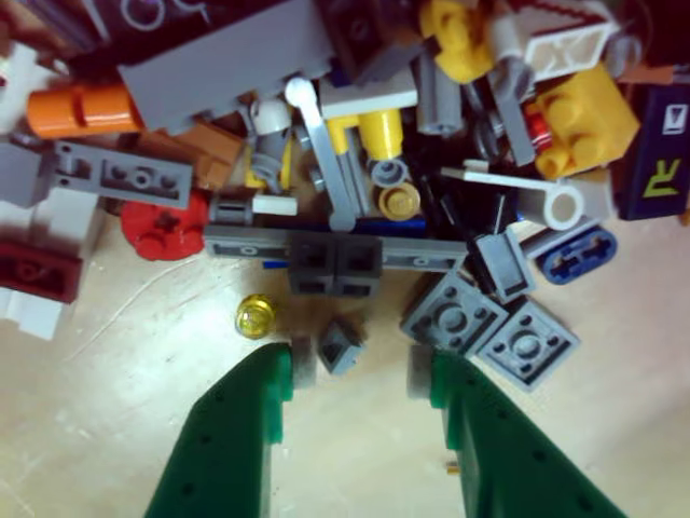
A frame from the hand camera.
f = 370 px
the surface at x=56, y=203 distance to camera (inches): 2.1
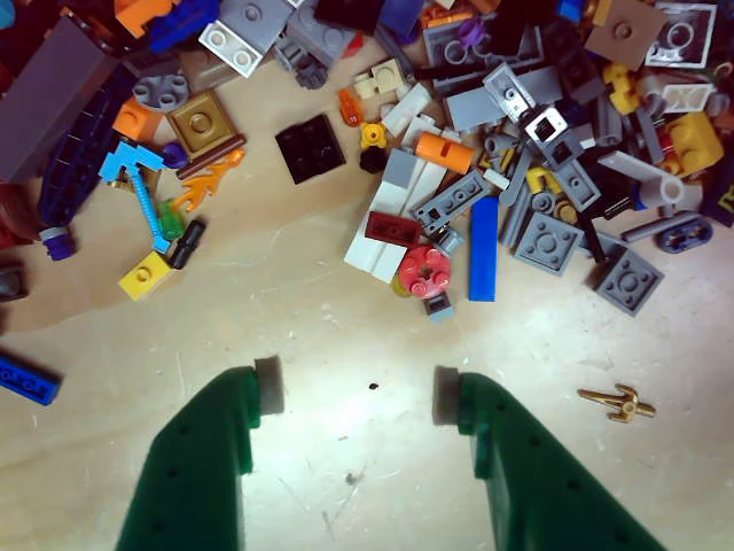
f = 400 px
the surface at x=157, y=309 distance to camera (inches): 6.5
